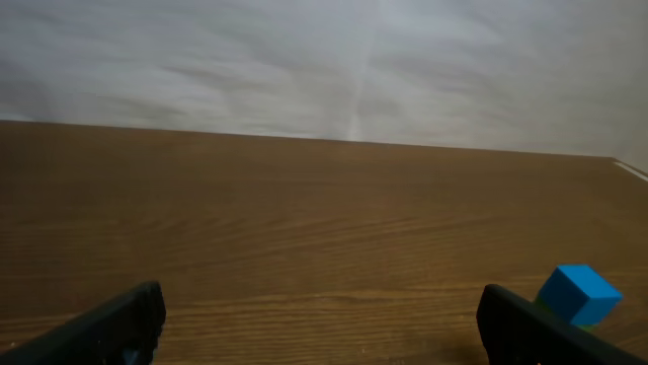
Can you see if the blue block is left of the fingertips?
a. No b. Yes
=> a.
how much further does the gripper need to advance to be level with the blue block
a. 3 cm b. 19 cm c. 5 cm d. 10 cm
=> d.
